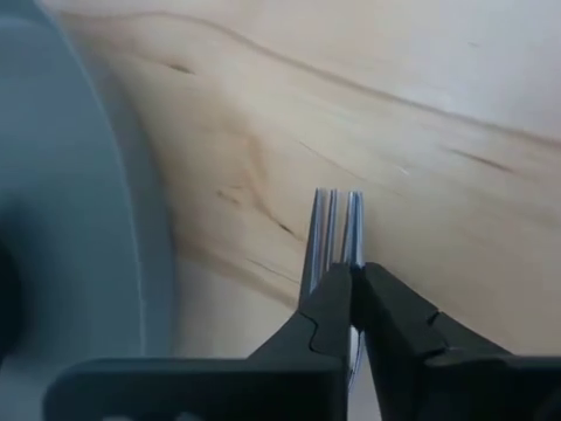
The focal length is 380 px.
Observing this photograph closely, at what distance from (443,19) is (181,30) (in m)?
0.08

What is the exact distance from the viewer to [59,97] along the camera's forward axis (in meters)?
0.15

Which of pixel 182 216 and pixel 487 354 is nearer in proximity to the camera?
pixel 487 354

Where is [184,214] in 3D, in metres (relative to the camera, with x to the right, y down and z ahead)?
(-0.032, 0.001, 0.133)

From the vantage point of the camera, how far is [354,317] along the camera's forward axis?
0.309 ft

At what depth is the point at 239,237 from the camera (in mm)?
123

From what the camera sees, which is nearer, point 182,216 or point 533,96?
point 533,96

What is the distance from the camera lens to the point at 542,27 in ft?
0.27

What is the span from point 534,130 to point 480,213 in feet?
0.07

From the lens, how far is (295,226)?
0.373 ft

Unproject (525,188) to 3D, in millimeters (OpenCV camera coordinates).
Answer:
(58, -5, 85)

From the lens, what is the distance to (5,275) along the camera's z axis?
0.17 metres

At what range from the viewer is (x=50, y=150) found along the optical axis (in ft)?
0.52

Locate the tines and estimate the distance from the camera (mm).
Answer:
(333,234), 108 mm

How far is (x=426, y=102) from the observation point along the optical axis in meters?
0.09

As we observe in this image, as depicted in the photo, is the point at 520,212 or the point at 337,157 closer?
the point at 520,212

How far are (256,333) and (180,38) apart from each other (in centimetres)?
9.9

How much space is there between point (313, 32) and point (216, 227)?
66 mm
